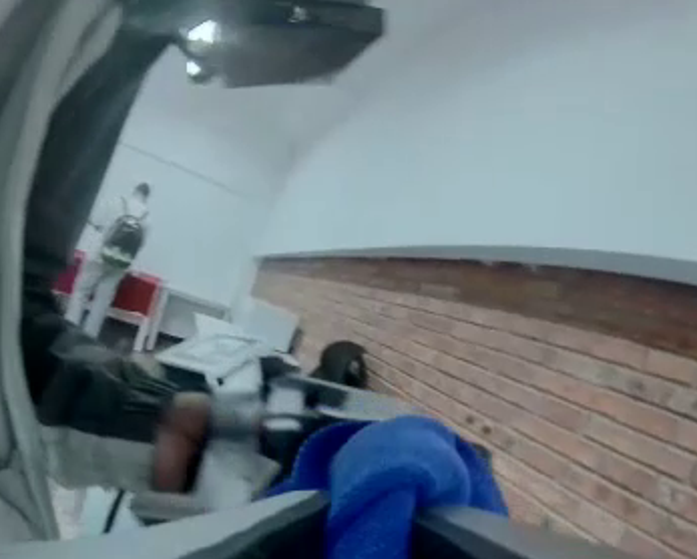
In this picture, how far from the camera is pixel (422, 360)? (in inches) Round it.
About 39 in
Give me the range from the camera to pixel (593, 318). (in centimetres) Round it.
About 60 cm
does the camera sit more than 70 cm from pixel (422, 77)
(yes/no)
Yes
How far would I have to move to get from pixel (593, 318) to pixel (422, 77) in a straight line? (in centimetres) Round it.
About 169 cm
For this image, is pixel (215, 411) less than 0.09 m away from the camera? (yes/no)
No
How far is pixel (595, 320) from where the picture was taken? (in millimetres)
About 591 mm
